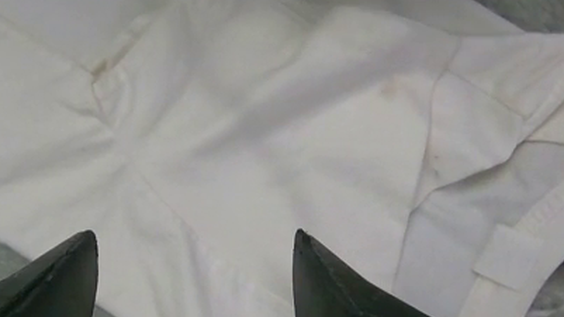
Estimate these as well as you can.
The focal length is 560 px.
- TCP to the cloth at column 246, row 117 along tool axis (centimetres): 15.2
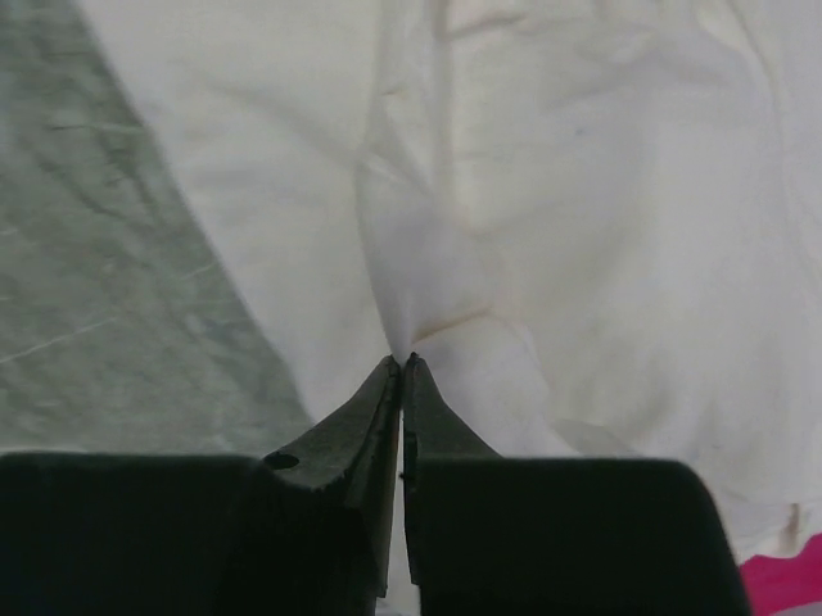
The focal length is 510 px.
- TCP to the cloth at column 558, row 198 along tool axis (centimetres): 7.3
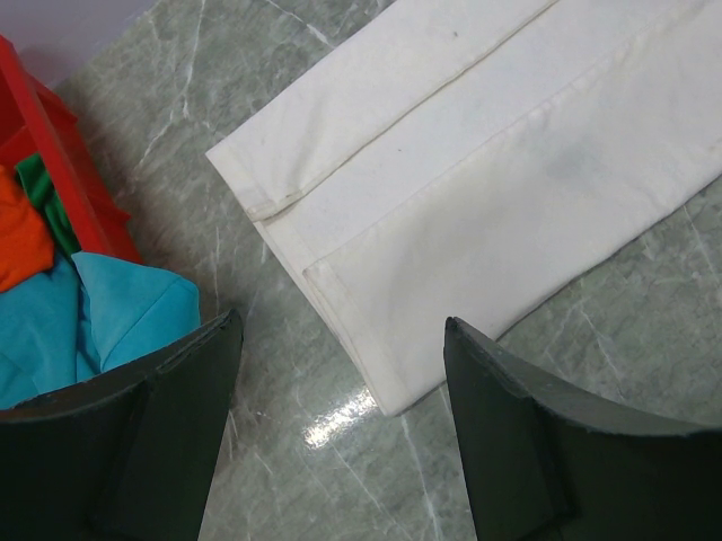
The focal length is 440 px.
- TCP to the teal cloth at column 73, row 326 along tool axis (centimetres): 10.3
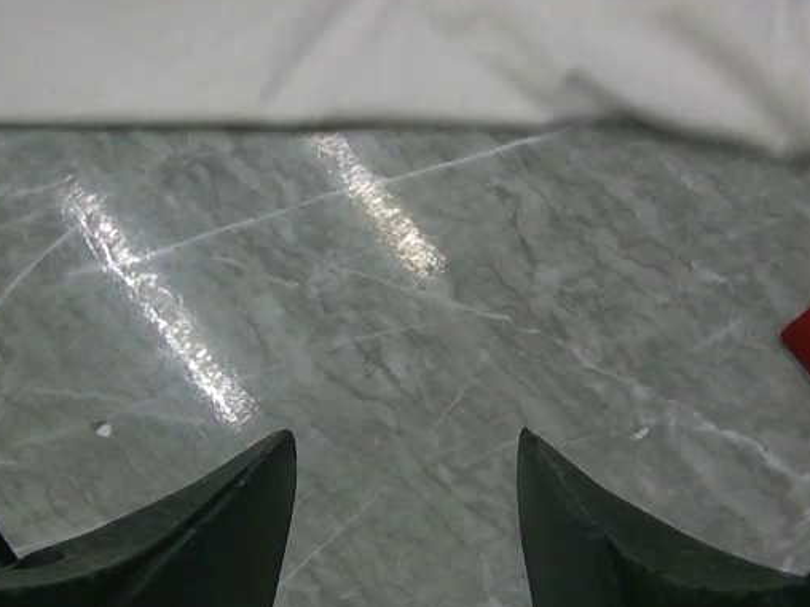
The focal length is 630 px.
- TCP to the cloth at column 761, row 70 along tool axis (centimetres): 23.2
